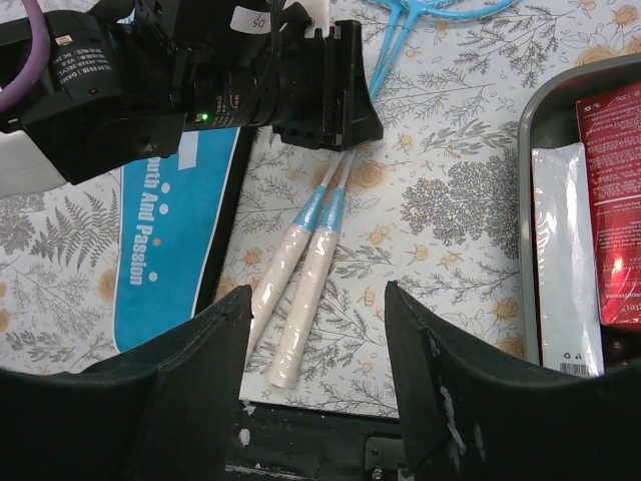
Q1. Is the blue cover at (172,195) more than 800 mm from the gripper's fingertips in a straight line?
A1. no

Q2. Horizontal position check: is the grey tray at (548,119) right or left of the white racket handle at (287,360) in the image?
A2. right

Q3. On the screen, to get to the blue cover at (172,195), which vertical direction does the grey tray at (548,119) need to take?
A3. down

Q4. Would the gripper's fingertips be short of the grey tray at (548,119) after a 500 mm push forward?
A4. no

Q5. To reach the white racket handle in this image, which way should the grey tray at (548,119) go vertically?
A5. down

